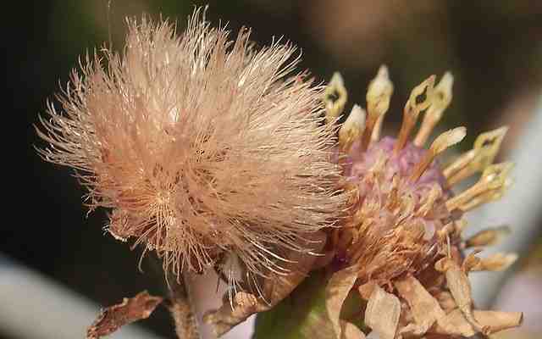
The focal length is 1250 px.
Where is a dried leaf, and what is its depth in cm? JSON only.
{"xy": [268, 289], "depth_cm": 5.6}
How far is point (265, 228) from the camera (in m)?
0.054
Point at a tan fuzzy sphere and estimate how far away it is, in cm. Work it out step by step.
Pixel: (201, 145)
Edges: (66, 89), (343, 208)
Size in the image = √((343 - 66)² + (208 - 89)²) = 301 px
True size ≈ 1.3 cm
Distance from the camera = focal length · true size / size in the image = 1250 · 1.3 / 301 = 5.4 cm
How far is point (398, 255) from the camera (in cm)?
5.8
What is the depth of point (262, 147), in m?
0.054
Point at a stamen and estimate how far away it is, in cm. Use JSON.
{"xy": [377, 105], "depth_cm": 6.3}
